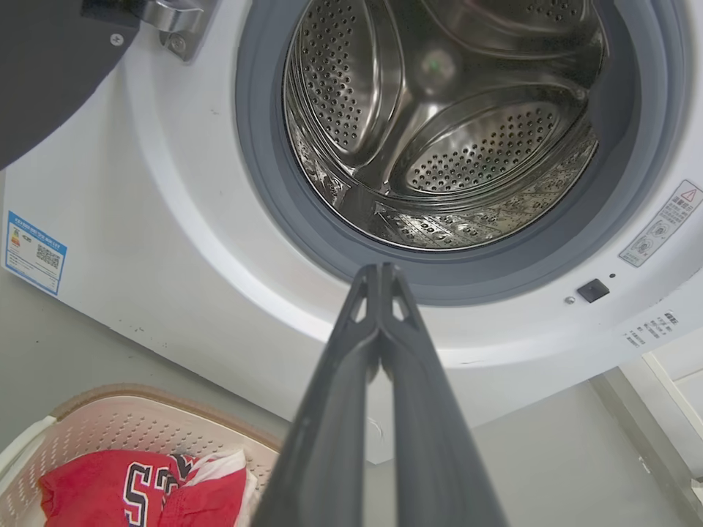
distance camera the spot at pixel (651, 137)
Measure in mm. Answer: ~235 mm
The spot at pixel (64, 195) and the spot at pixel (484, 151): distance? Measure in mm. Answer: ~610 mm
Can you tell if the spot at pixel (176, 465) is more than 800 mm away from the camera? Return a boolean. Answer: false
